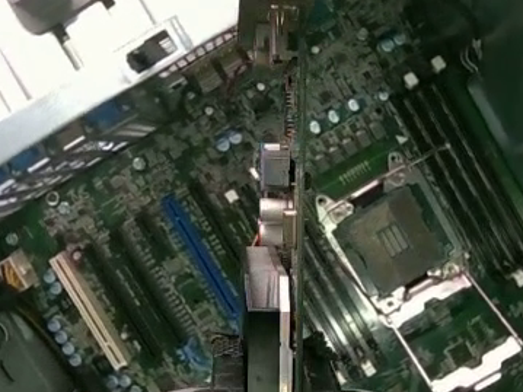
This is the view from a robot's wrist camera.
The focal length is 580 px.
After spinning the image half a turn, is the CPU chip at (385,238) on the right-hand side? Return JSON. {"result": "no"}
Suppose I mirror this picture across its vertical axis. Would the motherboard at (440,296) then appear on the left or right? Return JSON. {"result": "left"}
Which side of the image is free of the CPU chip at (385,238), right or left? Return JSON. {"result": "left"}
